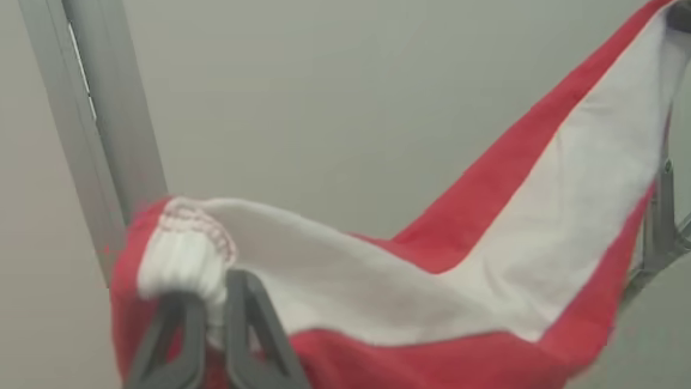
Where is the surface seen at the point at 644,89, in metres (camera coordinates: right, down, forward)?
(0.100, -0.035, 0.225)

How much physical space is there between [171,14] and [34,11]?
4.30 inches

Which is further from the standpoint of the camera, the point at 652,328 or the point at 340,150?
the point at 340,150

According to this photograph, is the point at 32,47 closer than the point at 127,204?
Yes

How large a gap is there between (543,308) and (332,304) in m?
0.078

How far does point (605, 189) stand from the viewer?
211 millimetres

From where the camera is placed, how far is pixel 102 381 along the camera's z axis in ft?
1.334

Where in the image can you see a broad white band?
[535,257]

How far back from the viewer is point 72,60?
1.278 ft

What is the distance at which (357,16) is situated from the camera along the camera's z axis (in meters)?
0.624

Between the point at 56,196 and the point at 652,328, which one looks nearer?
the point at 56,196

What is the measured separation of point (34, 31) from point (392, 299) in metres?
0.339

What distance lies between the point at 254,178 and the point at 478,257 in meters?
0.362

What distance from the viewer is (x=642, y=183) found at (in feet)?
0.721

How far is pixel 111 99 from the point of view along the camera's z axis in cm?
41.4

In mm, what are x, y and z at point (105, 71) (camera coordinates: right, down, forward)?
(-171, -90, 409)

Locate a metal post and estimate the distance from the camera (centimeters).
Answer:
(90,50), 40.0 centimeters

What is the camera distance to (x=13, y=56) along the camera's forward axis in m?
0.357

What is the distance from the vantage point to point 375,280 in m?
0.143
